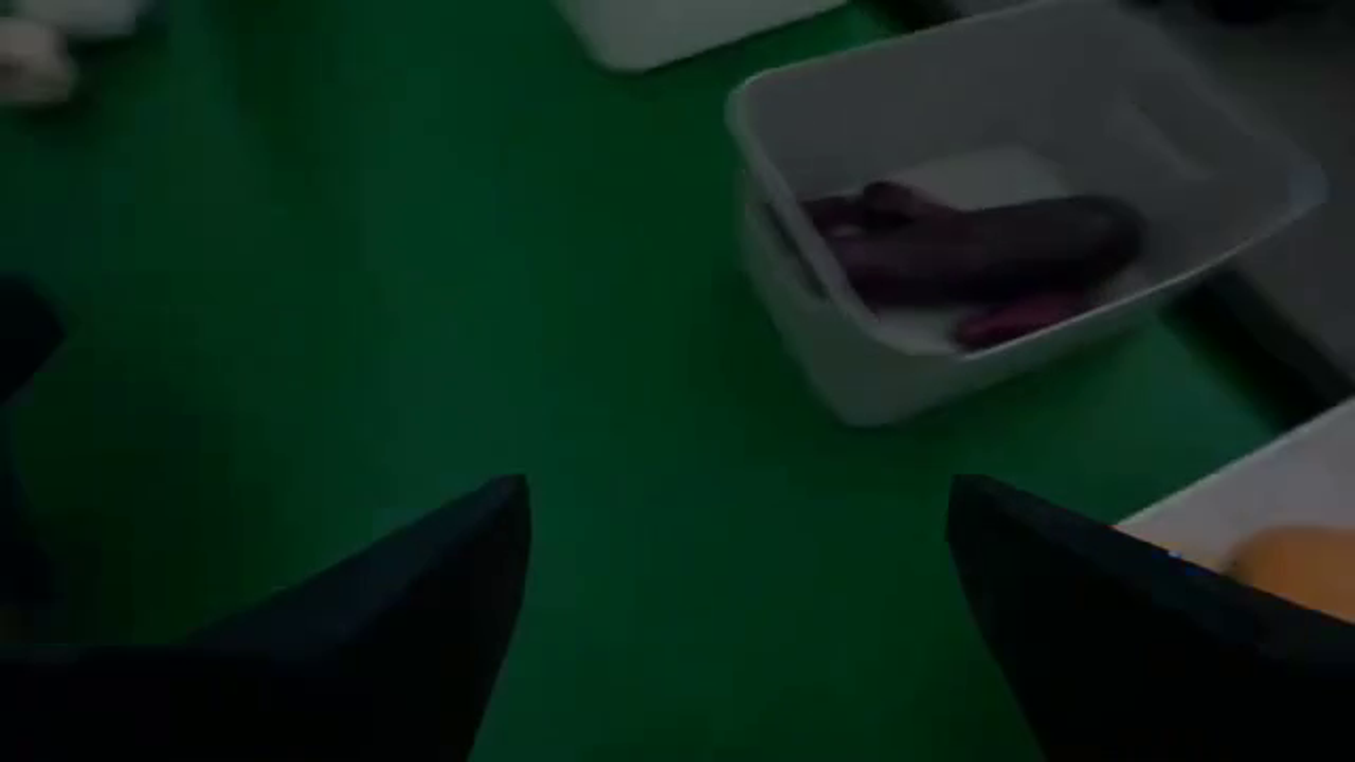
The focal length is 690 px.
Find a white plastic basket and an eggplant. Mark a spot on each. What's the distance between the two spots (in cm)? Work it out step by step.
White plastic basket: pixel (1038, 102), depth ≈ 34.3 cm
Eggplant: pixel (1008, 252), depth ≈ 29.2 cm
Offset in the image plane ≈ 9.4 cm
Depth offset = 34.3 - 29.2 = 5.1 cm
Straight-line distance = √(offset in the image plane² + depth offset²) = √(9.4² + 5.1²) = 10.7 cm
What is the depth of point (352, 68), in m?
0.389
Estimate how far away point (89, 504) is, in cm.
26.6
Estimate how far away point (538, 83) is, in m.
0.387
